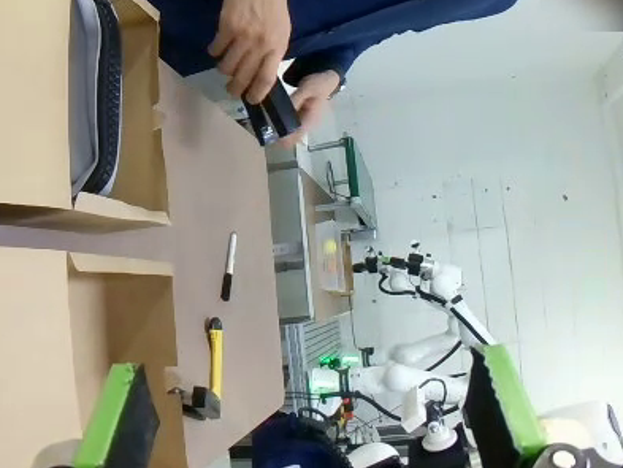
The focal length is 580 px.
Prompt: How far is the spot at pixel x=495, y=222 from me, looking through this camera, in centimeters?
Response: 364.3 centimeters.

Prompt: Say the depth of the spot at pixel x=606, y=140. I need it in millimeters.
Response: 3537 millimeters.

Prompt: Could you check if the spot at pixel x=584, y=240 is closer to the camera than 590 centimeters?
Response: Yes.

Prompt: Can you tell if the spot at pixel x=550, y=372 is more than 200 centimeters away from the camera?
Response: Yes.

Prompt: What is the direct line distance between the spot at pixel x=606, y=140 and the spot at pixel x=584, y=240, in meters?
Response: 0.708 meters.

